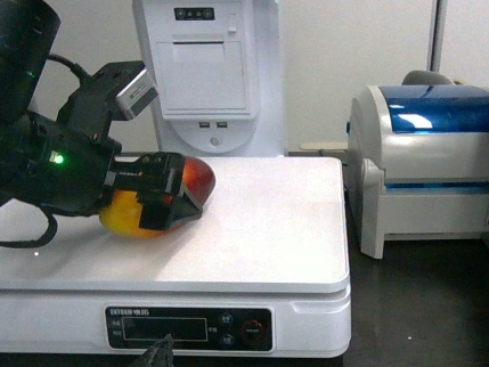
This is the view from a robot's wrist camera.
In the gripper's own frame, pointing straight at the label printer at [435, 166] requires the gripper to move down.
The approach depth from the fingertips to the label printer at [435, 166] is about 39 cm.
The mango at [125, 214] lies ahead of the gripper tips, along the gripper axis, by 25 cm.
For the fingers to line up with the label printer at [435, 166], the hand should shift 11 cm to the right.
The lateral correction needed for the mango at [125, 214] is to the left.
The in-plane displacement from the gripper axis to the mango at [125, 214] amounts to 16 cm to the left and 9 cm down.
